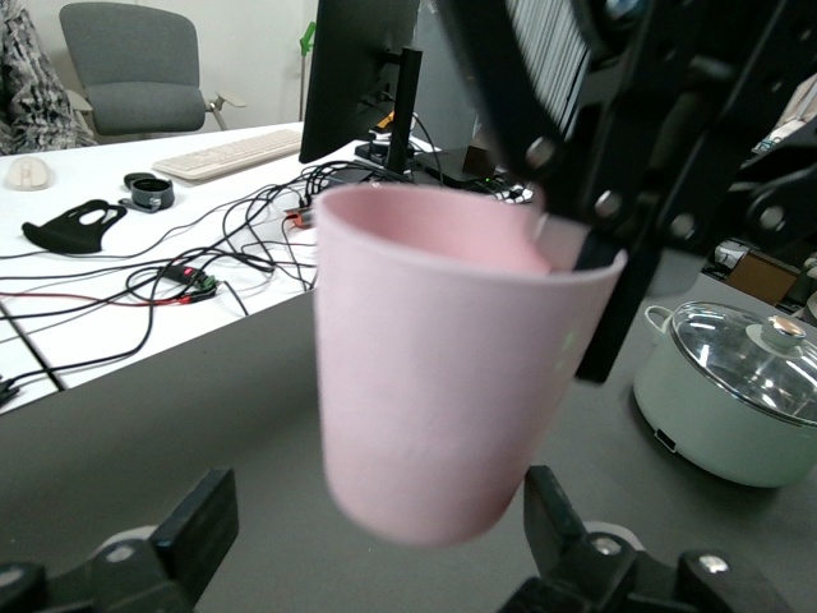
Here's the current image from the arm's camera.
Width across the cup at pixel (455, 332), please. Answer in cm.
6.5 centimeters
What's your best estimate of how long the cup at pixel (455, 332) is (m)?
0.101 meters
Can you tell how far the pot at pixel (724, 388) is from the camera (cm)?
58.3 centimeters
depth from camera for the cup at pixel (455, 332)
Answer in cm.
10.3 centimeters
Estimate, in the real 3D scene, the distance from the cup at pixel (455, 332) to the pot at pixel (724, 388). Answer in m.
0.607 meters
